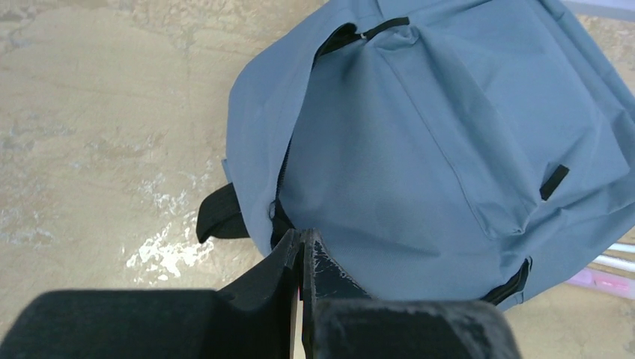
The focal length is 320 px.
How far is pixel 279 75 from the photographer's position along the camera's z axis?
23.9cm

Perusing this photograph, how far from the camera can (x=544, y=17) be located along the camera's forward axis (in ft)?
1.154

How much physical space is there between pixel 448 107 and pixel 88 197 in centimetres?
35.2

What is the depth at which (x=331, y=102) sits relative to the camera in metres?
0.318

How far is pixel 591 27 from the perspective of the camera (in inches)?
18.50

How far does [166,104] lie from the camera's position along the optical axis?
0.333 m

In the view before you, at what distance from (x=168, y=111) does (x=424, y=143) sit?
0.851 ft

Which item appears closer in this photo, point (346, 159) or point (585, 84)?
point (346, 159)

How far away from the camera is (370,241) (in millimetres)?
232

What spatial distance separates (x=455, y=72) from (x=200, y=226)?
267 mm

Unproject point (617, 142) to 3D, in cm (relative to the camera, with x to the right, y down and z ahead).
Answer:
(29.7, -4.1, 32.1)

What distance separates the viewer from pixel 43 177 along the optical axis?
299mm

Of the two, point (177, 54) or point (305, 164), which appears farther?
point (177, 54)

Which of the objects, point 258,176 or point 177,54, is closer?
point 258,176

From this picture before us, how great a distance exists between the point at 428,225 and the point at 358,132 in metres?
0.103

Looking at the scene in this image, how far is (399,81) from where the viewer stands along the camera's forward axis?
1.041 ft

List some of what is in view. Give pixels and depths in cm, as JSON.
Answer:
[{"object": "bag", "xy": [419, 149], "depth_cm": 28.5}]

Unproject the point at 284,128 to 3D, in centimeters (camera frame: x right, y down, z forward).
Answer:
(-2.3, -3.2, 19.2)
